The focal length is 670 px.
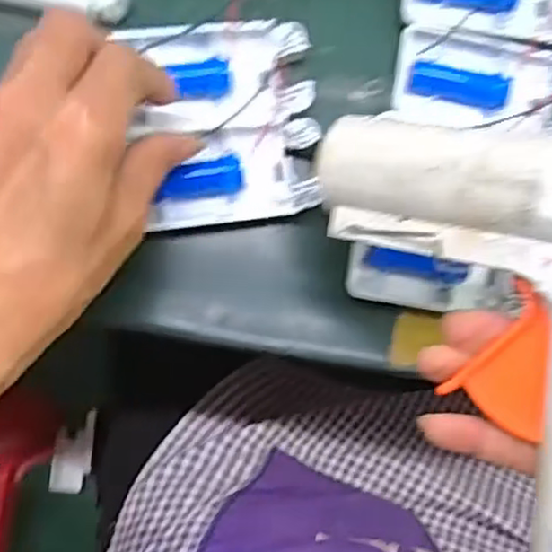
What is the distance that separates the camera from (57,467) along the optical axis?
39.59 inches

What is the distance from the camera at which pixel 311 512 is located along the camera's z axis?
46.8cm

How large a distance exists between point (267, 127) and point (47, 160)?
12.2 centimetres

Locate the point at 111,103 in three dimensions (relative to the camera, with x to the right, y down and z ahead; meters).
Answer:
(-0.057, -0.058, 0.252)

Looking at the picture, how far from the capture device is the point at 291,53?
0.336 m

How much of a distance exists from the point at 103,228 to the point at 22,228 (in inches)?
1.07

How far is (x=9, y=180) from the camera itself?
9.42 inches

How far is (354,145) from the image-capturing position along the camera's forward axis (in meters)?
0.257

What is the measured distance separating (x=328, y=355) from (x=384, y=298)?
40 mm

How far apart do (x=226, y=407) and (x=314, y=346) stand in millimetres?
216

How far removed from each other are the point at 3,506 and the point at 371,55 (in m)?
0.757

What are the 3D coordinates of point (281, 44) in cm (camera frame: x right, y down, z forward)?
(0.4, -10.6, 33.4)

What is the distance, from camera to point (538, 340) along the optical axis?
8.85 inches

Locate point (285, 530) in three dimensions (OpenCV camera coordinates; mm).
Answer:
(7, 176, 438)

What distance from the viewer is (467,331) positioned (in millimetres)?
239

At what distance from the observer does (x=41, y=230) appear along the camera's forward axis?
0.240 metres

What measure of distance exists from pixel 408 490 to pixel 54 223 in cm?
38.7

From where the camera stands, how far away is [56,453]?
999 mm
